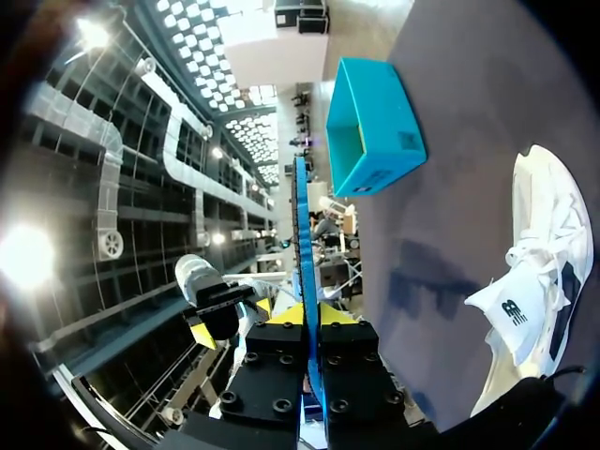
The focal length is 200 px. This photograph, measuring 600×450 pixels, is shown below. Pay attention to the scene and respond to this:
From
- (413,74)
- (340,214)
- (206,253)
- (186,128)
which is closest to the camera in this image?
(413,74)

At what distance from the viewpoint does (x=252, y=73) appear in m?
4.11

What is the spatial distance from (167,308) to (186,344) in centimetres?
160.1

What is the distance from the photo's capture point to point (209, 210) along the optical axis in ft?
22.78

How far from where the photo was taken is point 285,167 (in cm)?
711.8

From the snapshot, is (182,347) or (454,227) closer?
(454,227)

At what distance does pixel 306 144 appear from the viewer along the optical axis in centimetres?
750.0

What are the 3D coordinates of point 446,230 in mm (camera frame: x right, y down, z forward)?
(252, 0, 311)

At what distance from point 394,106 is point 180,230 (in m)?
6.66

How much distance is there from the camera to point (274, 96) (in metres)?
6.23

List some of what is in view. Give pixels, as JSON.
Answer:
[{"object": "shoe", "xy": [534, 254]}, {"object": "insole", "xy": [302, 233]}]

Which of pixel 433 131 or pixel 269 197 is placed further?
pixel 269 197

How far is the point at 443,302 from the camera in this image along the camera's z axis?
0.32 metres

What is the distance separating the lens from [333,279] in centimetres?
276.1

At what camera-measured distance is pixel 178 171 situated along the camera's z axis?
4.79m

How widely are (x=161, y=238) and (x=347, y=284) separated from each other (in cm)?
515.0

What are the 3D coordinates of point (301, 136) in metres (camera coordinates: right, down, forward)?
(-0.479, -3.813, 7.361)

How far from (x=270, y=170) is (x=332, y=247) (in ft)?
17.39
